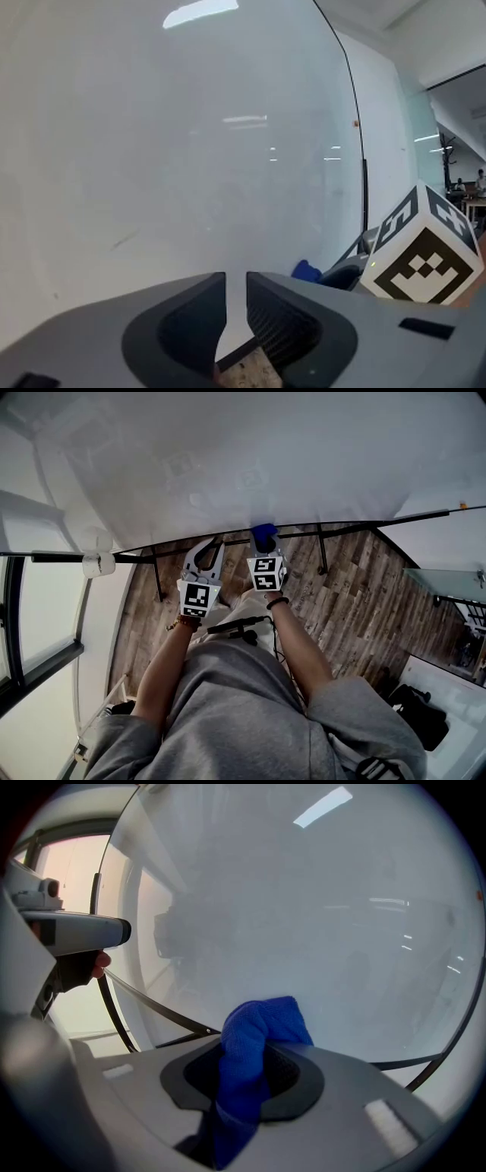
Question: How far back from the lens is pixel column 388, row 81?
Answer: 1.285m

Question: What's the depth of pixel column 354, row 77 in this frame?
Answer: 1.165m

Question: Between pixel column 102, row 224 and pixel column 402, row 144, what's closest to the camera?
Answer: pixel column 102, row 224

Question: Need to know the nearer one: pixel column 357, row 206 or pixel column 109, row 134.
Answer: pixel column 109, row 134

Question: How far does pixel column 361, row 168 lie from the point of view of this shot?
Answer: 0.692m

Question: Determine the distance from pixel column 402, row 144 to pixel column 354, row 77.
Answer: 0.789m

